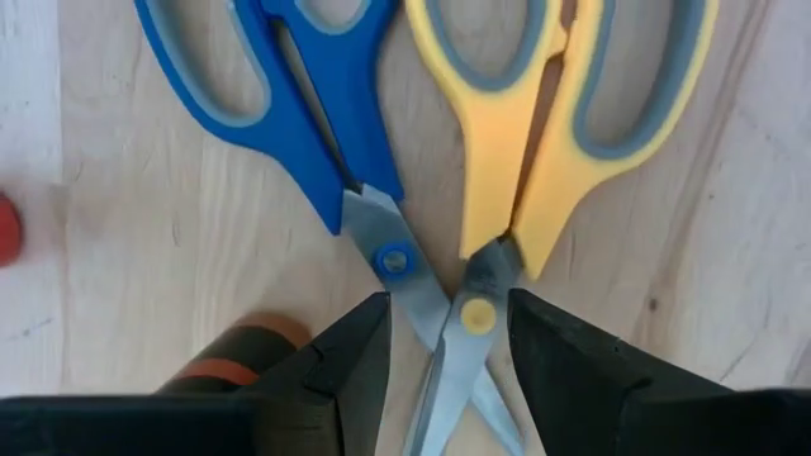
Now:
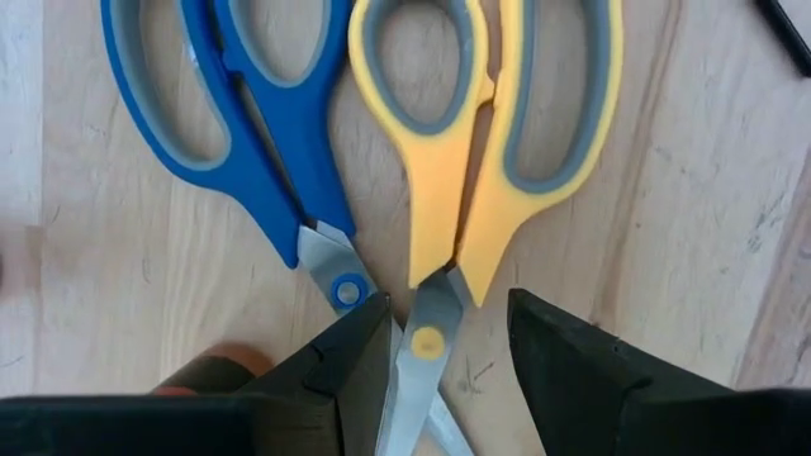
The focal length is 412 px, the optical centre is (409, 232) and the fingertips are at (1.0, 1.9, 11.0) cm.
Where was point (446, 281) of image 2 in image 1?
[498, 254]
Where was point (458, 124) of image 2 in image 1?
[523, 79]
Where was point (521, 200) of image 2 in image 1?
[588, 167]
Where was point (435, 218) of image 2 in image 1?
[492, 183]
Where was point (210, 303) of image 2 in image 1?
[245, 269]
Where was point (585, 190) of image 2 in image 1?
[657, 157]
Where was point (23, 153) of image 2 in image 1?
[40, 105]
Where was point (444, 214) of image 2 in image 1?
[502, 180]
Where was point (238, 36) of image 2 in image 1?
out of view
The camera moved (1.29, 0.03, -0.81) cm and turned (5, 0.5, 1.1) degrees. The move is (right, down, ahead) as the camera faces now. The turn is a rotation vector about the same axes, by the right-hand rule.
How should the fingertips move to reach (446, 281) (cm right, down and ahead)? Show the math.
Same point in image 1: (498, 254)
Lens distortion: small
With the camera's turn undone = (498, 254) rotated by (-5, -0.5, -1.1) degrees = (496, 289)
Parallax in x = 496 - 446 = 50 px
Pixels from centre = 496 - 409 = 87 px
Depth = (focal length * move right - pixels from centre * move ahead) / parallax = (412 * 1.29 - 87 * (-0.81)) / 50 = (531.48 - (-70.47)) / 50 = 601.95 / 50 = 12.0 cm
Right of the camera = (x - centre x) * depth / focal length = (446 - 409) * 12.0 / 412 = 1.1 cm
Down from the camera = (y - centre y) * depth / focal length = (281 - 232) * 12.0 / 412 = 1.4 cm
From the fingertips = (right, down, depth) - fingertips = (1.1, 1.4, 12.0) - (1.0, 1.9, 11.0) = (0.1, -0.5, 1.0) cm
Would closing now pinch that exact spot? maybe
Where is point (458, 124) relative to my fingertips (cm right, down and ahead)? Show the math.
Same point in image 1: (523, 79)
Lens distortion: small
With the camera's turn undone = (523, 79) rotated by (-5, -0.5, -1.1) degrees = (513, 117)
Parallax in x = 513 - 458 = 55 px
Pixels from centre = 513 - 409 = 104 px
Depth = (focal length * move right - pixels from centre * move ahead) / parallax = (412 * 1.29 - 104 * (-0.81)) / 55 = (531.48 - (-84.24)) / 55 = 615.72 / 55 = 11.2 cm
Right of the camera = (x - centre x) * depth / focal length = (458 - 409) * 11.2 / 412 = 1.3 cm
Down from the camera = (y - centre y) * depth / focal length = (124 - 232) * 11.2 / 412 = -2.9 cm
From the fingertips = (right, down, depth) - fingertips = (1.3, -2.9, 11.2) - (1.0, 1.9, 11.0) = (0.3, -4.8, 0.2) cm
Would closing now pinch that exact spot? no
